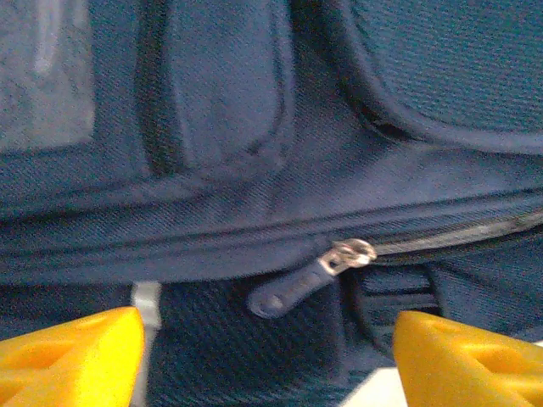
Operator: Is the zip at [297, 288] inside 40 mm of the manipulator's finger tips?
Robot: Yes.
